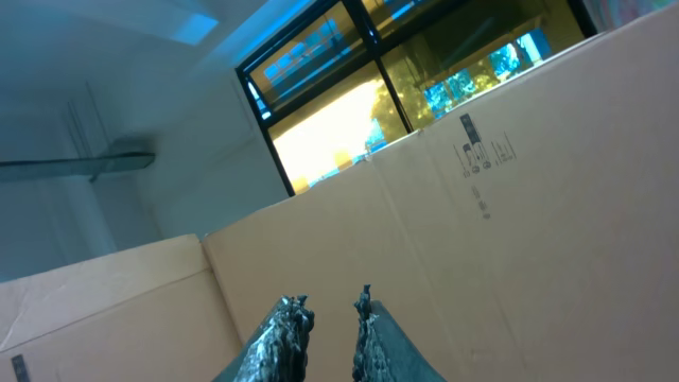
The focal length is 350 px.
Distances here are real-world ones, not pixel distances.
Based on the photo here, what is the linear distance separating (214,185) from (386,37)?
221.7 cm

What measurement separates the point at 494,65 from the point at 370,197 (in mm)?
2163

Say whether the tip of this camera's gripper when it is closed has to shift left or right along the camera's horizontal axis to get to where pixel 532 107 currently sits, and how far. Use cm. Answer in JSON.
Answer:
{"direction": "right", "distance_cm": 38.2}

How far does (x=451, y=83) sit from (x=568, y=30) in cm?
78.4

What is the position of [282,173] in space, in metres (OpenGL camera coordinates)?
(-0.509, 0.151, -3.280)

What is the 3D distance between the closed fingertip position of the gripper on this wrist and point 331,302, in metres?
0.909

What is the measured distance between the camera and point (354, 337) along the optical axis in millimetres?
934

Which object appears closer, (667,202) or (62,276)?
(667,202)

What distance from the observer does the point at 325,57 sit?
3.034m

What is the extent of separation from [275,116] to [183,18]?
1110 millimetres

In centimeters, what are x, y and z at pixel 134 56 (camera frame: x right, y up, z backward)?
(-179.0, 117.4, -302.1)

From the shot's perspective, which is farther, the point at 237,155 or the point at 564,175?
the point at 237,155

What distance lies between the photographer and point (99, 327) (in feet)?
3.002

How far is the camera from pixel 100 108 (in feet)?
11.287

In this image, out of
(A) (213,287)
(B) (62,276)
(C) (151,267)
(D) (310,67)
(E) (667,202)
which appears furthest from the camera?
(D) (310,67)

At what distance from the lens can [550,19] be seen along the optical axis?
2.230 meters

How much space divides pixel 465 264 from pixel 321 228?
37.7cm

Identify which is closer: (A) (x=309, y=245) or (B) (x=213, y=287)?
(A) (x=309, y=245)

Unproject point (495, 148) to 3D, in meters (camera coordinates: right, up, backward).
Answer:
(0.330, 0.085, -0.708)

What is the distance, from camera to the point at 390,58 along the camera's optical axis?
2814 mm

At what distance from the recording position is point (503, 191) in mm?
713

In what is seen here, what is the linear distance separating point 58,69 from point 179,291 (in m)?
2.823

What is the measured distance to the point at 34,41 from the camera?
250.7 centimetres

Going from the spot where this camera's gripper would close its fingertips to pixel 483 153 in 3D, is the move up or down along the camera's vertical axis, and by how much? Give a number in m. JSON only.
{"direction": "up", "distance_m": 0.111}

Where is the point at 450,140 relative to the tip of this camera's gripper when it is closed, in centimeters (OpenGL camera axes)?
(24.9, 14.1, -65.5)

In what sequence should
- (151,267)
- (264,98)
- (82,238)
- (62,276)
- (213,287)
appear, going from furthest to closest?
(82,238), (264,98), (213,287), (151,267), (62,276)

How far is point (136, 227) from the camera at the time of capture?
4.061 m
